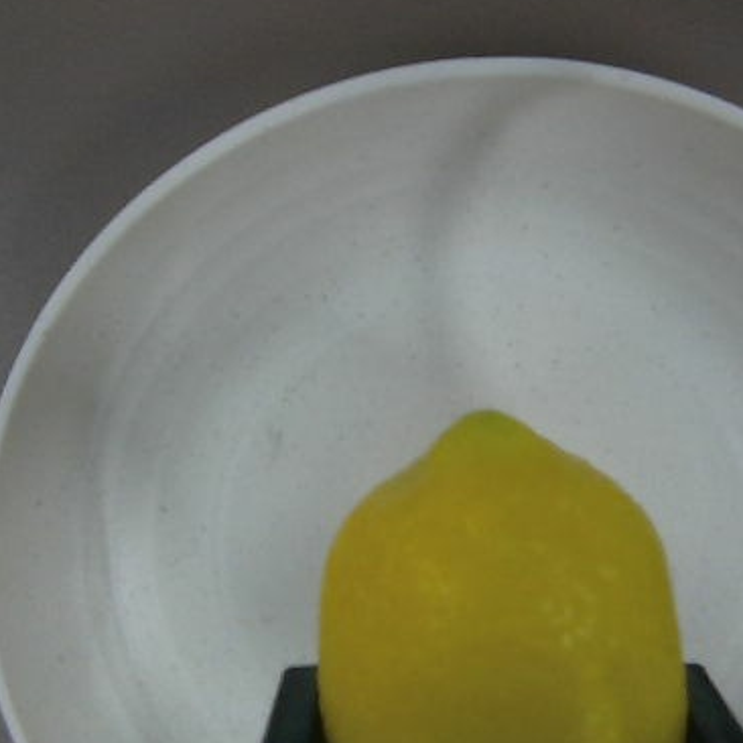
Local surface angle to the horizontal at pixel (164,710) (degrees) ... 50
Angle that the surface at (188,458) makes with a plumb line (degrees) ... 77
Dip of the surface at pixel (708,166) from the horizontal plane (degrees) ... 37
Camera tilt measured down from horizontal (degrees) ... 78
